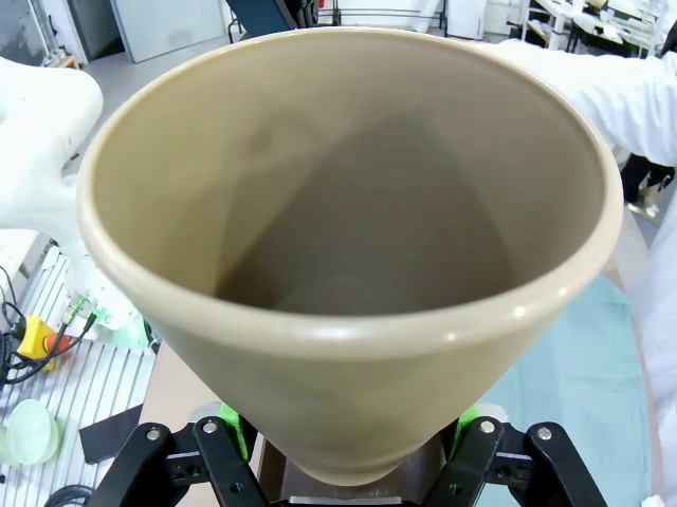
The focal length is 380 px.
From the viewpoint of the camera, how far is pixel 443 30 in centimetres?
296.6

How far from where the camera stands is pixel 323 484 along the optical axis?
0.309 metres

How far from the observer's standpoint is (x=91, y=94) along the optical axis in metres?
0.413

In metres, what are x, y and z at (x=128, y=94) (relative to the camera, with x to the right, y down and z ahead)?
(-1.841, -1.436, 2.721)

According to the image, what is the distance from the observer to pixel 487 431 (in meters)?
0.096

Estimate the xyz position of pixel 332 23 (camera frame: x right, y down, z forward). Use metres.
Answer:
(-0.094, -2.190, 3.064)

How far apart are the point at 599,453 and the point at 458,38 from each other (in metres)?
3.568

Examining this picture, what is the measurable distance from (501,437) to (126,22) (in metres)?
4.371

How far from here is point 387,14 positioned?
295.6 centimetres

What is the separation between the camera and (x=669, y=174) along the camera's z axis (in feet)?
4.826

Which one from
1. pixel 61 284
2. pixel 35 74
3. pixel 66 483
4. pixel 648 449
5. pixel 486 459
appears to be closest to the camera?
pixel 486 459

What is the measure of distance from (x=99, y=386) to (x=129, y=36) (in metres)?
4.007

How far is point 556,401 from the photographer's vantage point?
13.46 inches

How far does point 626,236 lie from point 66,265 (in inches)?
86.90

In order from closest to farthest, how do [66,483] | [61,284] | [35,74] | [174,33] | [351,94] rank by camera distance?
1. [351,94]
2. [35,74]
3. [66,483]
4. [61,284]
5. [174,33]

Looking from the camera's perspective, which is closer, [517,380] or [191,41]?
[517,380]

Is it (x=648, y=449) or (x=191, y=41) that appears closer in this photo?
(x=648, y=449)

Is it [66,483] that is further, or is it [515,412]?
[66,483]

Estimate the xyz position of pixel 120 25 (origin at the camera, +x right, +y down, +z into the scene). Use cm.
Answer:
(-228.9, -242.4, 293.4)

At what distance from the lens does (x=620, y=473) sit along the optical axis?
11.13 inches

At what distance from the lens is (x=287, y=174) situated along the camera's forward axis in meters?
0.129

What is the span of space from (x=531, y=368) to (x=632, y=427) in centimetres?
14.9

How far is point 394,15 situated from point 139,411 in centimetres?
355.8
